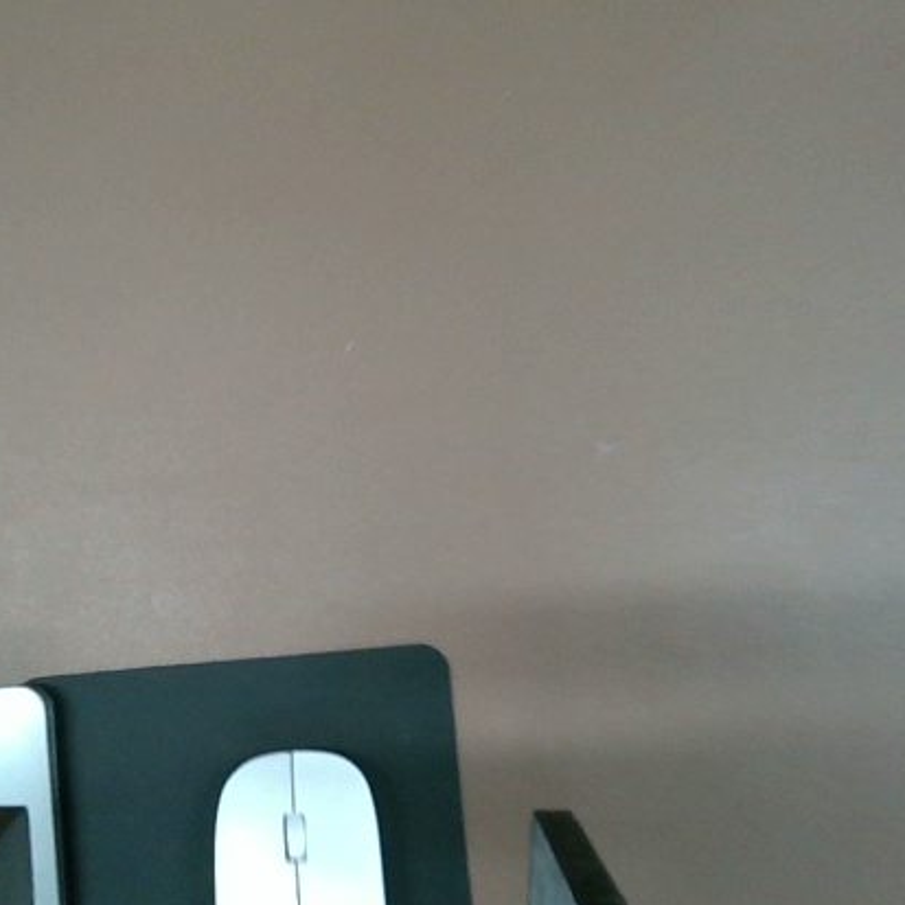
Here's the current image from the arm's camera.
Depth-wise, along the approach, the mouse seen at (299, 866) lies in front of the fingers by 13.0 cm.
